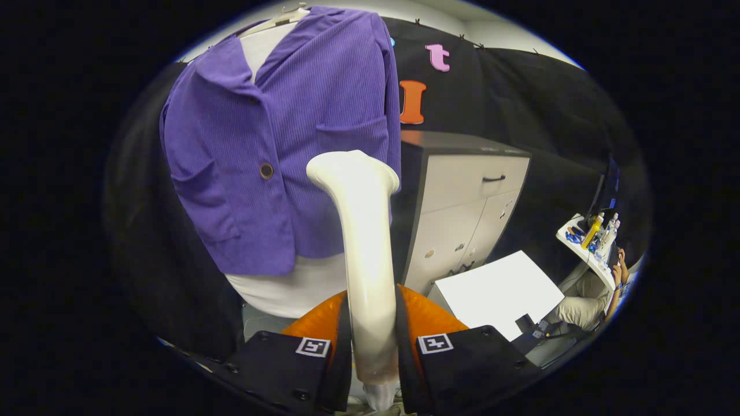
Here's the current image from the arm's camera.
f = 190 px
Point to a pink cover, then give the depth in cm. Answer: I can't see the pink cover here.
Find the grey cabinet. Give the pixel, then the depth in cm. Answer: (462, 208), 49cm
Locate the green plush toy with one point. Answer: This photo doesn't show any green plush toy.
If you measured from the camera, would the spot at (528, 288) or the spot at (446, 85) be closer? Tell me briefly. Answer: That would be the spot at (528, 288).
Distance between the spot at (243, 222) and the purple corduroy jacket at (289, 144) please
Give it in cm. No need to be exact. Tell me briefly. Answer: That's roughly 16cm.
